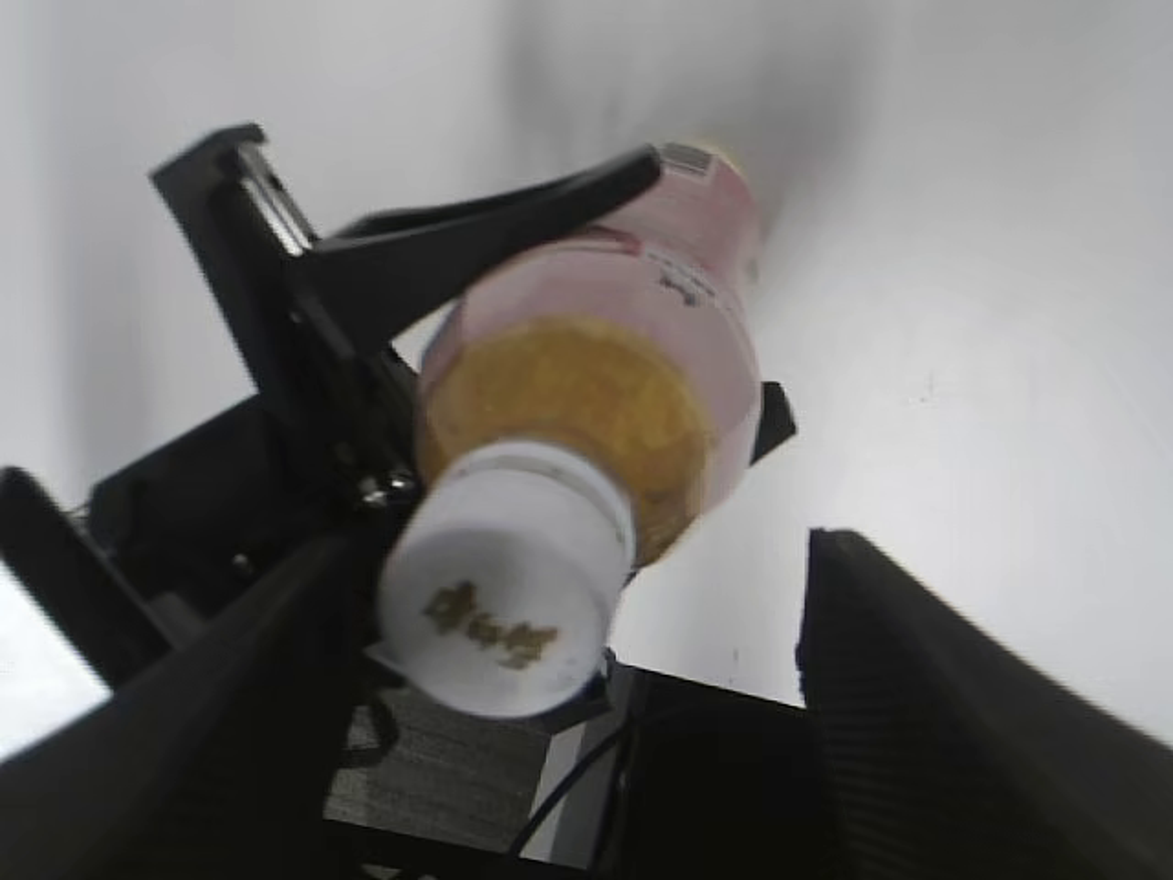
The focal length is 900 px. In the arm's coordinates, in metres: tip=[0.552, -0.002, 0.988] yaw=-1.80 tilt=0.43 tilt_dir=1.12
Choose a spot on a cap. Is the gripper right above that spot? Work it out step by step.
Cap: at (503, 578)
Where the gripper would land: (582, 595)
Error right in the picture ~ -0.009 m
Error up in the picture ~ 0.003 m
Picture right, in the arm's axes = (cos(yaw), sin(yaw)) = (cos(-1.80), sin(-1.80)) = (-0.227, -0.974)
Picture up, in the arm's axes = (-sin(yaw), cos(yaw)) = (0.974, -0.227)
Move = error right * picture right + error up * picture up = -0.009 * (-0.227, -0.974) + 0.003 * (0.974, -0.227) = (0.005, 0.008) m
New position = tip + move = (0.552, -0.002) + (0.005, 0.008) = (0.557, 0.006) m
Length of the move = sqrt(0.005**2 + 0.008**2) = 0.009 m
Lined up (within 0.02 m)? 0.009 < 0.02, so yes
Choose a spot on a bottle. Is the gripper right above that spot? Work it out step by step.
Bottle: at (592, 384)
Where the gripper would land: (582, 595)
Error right in the picture ~ -0.013 m
Error up in the picture ~ 0.019 m
Picture right, in the arm's axes = (cos(yaw), sin(yaw)) = (cos(-1.80), sin(-1.80)) = (-0.227, -0.974)
Picture up, in the arm's axes = (-sin(yaw), cos(yaw)) = (0.974, -0.227)
Move = error right * picture right + error up * picture up = -0.013 * (-0.227, -0.974) + 0.019 * (0.974, -0.227) = (0.021, 0.008) m
New position = tip + move = (0.552, -0.002) + (0.021, 0.008) = (0.573, 0.006) m
Length of the move = sqrt(0.021**2 + 0.008**2) = 0.022 m
Lined up (within 0.02 m)? 0.022 >= 0.02, so no
